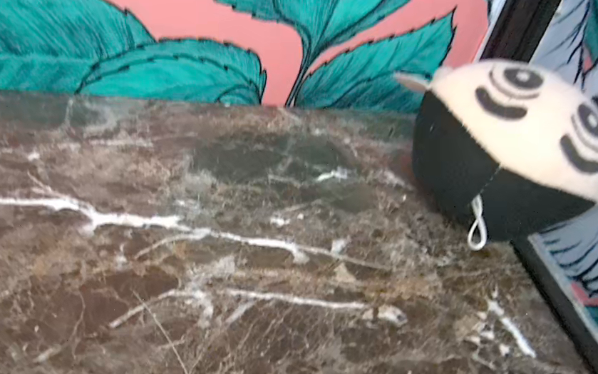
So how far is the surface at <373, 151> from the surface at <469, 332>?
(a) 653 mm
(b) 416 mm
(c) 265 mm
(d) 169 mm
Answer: d
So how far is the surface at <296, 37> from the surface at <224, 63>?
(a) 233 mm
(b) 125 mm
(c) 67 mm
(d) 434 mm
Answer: c
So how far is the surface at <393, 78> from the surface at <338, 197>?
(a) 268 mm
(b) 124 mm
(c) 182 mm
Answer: c
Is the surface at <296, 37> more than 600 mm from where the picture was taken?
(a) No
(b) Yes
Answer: a
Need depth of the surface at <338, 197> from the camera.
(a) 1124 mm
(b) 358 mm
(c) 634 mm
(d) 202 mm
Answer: b
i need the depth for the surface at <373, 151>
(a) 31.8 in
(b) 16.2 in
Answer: b
